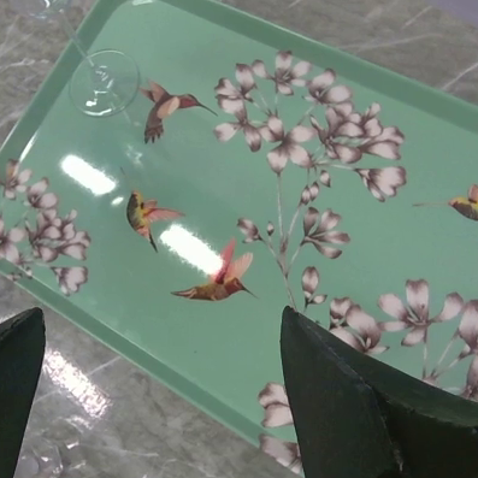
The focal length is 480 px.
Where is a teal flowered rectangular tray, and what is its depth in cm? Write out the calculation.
Position in the image: (289, 195)
Edges: (181, 393), (363, 61)
Size in the image = sqrt((363 - 181)^2 + (393 - 61)^2) = 379 px
True size: about 31.0 cm
Distance = focal length * true size / size in the image = 480 * 31.0 / 379 = 39.3 cm
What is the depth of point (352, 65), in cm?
39.5
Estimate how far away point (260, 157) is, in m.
0.40
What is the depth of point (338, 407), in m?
0.09
